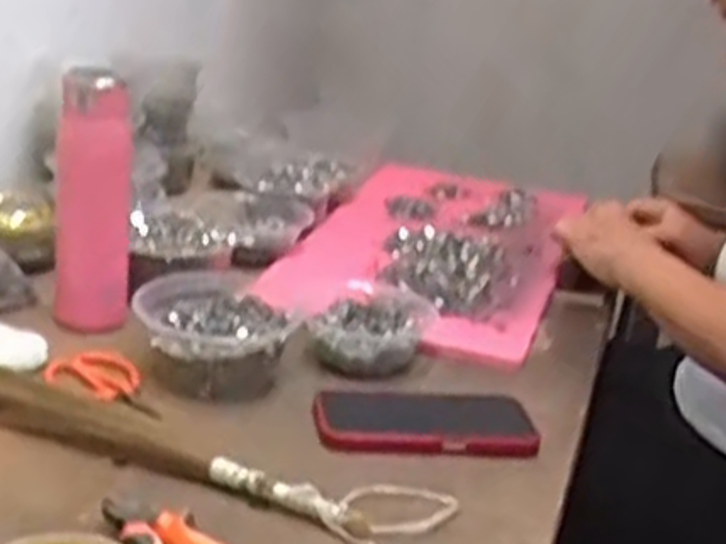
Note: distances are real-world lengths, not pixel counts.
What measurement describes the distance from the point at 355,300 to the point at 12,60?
46.7 cm

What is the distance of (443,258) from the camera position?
1241mm

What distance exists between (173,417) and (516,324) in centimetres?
36.1

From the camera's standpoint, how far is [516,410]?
0.94m

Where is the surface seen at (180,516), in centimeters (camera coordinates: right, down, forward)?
(-11.1, 14.9, 70.5)

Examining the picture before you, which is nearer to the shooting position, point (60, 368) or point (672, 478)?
point (60, 368)

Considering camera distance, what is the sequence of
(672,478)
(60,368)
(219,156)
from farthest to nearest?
1. (219,156)
2. (672,478)
3. (60,368)

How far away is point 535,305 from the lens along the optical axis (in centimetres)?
114.9

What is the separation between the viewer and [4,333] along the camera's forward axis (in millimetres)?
926

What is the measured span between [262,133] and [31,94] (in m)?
0.47

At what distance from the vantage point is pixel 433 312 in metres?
1.06

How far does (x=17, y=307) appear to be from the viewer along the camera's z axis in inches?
39.68

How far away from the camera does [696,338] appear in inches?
43.98

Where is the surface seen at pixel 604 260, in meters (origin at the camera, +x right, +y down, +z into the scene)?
(0.251, -0.012, 1.225)

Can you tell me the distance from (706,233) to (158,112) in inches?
26.35

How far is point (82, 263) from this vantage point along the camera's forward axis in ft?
3.27

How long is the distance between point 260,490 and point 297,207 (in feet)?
1.79

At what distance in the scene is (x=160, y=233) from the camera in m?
1.14

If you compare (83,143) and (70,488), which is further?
(83,143)

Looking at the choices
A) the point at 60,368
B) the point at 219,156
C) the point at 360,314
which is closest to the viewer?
the point at 60,368

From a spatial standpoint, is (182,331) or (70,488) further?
(182,331)

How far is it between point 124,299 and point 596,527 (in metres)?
0.58

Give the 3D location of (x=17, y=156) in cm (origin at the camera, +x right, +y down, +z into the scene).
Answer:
(-35.8, -12.0, 119.9)
